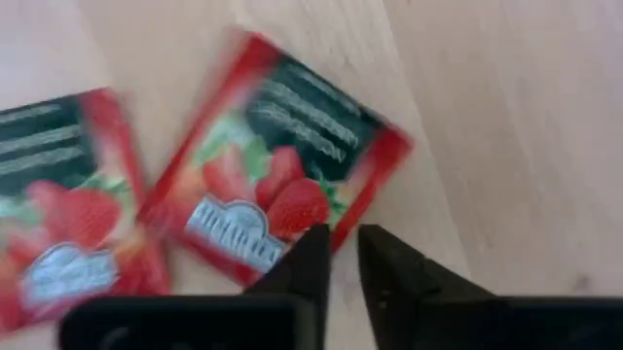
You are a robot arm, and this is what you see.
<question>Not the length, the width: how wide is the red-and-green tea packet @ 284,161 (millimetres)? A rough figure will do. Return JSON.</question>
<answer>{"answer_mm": 65}</answer>
